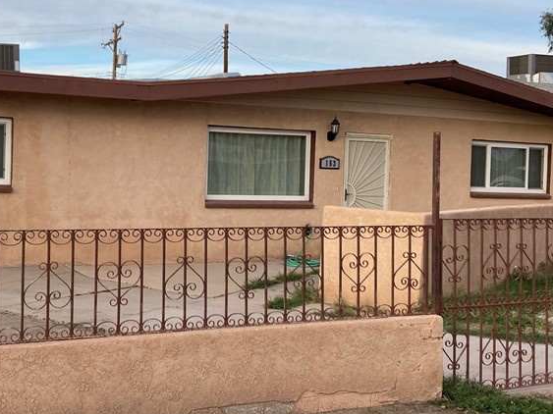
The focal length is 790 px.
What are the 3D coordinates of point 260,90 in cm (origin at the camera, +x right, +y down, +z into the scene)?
(-23, -163, 1107)

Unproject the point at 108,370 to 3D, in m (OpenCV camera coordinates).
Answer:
(-0.98, 0.95, 4.55)

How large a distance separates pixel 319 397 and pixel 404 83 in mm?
8526

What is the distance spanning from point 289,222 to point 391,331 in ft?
22.1

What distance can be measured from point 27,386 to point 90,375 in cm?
36

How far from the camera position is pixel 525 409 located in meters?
5.62

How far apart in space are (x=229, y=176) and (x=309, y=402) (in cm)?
689

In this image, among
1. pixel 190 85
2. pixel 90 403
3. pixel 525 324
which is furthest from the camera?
pixel 190 85

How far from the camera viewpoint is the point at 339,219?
28.6ft

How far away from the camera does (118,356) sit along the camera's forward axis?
4571 millimetres

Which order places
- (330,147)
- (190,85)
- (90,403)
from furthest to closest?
(330,147) > (190,85) > (90,403)

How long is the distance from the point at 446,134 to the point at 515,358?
23.4 ft

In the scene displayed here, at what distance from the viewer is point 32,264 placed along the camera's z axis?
10.1 m

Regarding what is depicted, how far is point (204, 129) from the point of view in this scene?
1140 centimetres

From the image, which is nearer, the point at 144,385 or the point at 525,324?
the point at 144,385

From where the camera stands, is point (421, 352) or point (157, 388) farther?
point (421, 352)

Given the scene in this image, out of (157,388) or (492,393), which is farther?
(492,393)

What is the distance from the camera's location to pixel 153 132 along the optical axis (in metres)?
11.0

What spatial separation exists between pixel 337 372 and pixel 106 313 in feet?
9.23

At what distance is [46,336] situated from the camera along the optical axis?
4504mm

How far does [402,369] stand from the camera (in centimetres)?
556

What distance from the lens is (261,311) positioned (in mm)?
7968

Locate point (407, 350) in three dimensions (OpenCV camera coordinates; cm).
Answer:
(89, 98, 557)
